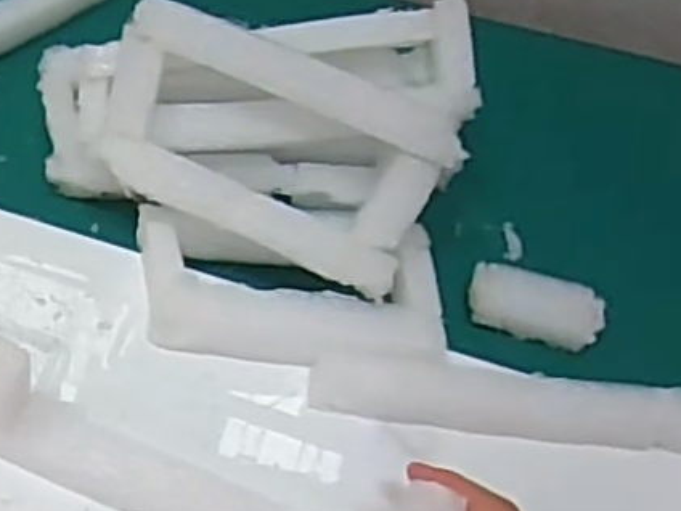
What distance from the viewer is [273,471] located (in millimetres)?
466

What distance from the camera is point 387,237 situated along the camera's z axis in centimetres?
50.1

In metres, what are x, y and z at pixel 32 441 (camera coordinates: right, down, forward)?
(-0.141, 0.086, 0.437)

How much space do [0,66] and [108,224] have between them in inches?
5.38

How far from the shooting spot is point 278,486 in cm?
45.7

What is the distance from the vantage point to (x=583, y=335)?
0.532 metres

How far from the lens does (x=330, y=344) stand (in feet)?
1.614

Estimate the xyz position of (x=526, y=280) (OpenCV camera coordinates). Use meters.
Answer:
(0.087, 0.013, 0.535)

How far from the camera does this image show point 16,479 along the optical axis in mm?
426

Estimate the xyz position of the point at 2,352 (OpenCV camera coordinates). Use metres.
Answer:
(-0.138, 0.040, 0.388)

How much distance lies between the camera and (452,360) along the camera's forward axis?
49.9cm

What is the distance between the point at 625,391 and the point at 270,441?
16.2cm

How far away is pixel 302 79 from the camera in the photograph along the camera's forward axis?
0.481 m

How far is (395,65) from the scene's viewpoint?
542mm

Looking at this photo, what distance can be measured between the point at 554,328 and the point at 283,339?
0.137 m
